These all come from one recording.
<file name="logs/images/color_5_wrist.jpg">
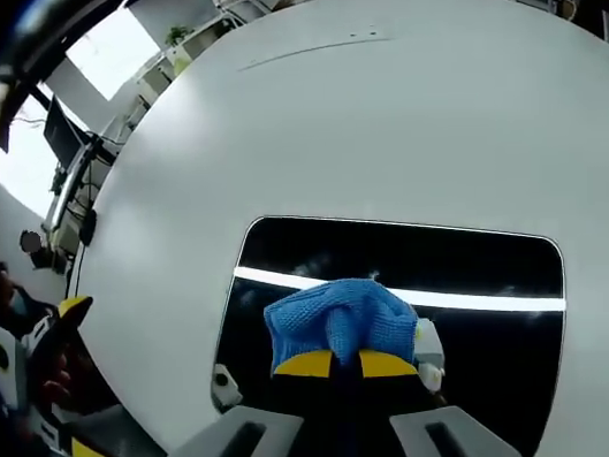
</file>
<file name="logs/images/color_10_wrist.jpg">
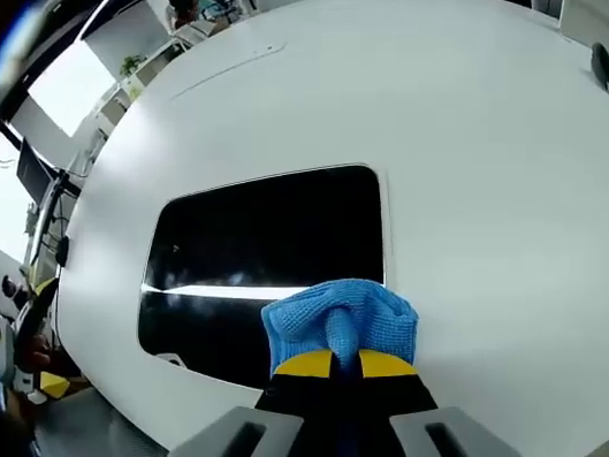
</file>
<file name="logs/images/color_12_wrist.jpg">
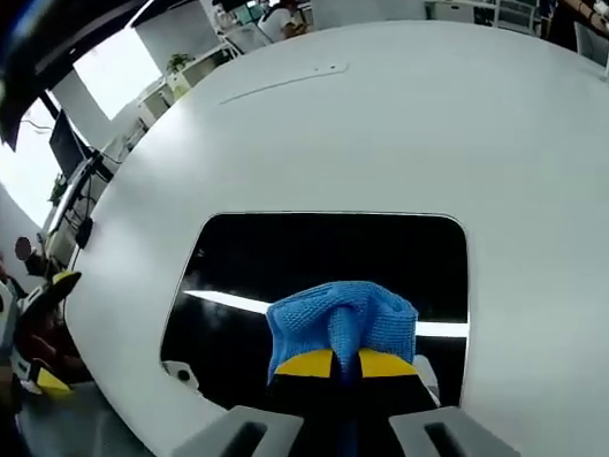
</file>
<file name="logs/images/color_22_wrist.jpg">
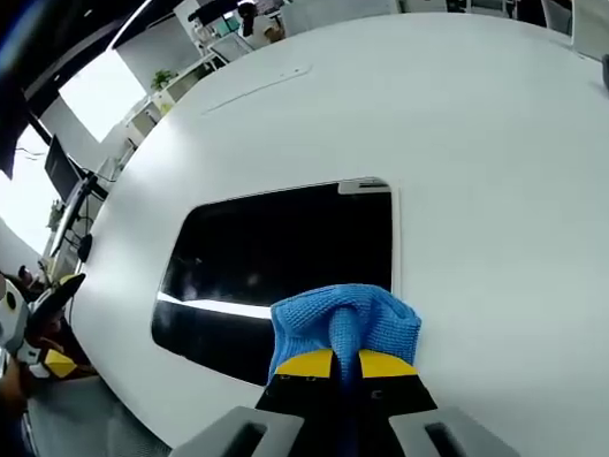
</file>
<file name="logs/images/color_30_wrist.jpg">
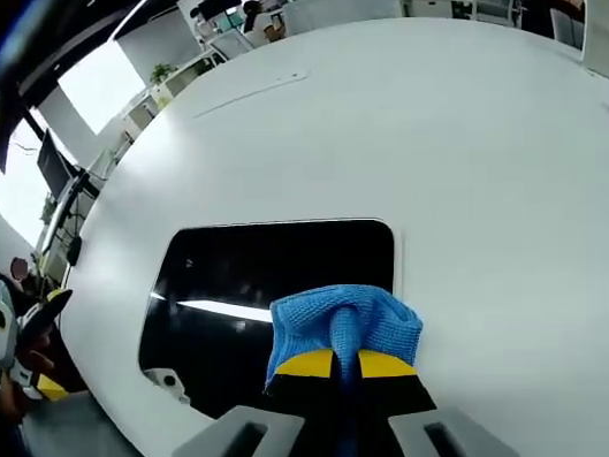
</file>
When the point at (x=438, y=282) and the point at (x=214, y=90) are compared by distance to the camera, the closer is the point at (x=438, y=282).
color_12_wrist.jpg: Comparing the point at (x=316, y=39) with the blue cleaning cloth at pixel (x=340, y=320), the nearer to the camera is the blue cleaning cloth at pixel (x=340, y=320).
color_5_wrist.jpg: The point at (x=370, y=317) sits 0.106 m from the camera.
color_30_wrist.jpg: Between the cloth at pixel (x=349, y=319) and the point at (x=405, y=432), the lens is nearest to the point at (x=405, y=432).
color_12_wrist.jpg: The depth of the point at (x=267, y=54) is 0.683 m.
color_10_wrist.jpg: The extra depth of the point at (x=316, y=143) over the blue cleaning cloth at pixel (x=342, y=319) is 0.101 m.
